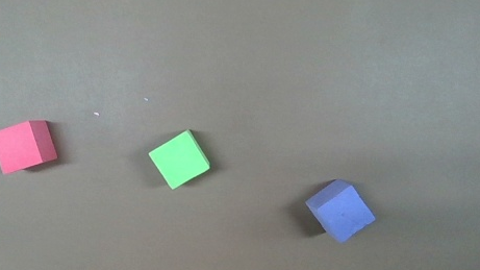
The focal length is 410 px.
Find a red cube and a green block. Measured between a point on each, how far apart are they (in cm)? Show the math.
Red cube: at (25, 147), depth ≈ 55.8 cm
Green block: at (179, 160), depth ≈ 54.4 cm
Difference in the image plane ≈ 21.5 cm
Depth difference = 55.8 − 54.4 = 1.4 cm
Total distance = √(difference in the image plane² + depth difference²) = √(21.5² + 1.4²) = 21.5 cm
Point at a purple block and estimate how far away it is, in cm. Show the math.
Pixel: (339, 211)
Edges: (324, 188), (356, 232)
Size in the image = √((356 − 324)² + (232 − 188)²) = 54 px
Real size ≈ 7.4 cm
Distance from the camera = focal length × real size ÷ size in the image = 410 × 7.4 ÷ 54 = 56.2 cm
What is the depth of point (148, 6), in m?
0.576
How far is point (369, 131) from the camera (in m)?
0.586
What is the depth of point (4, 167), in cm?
56.3
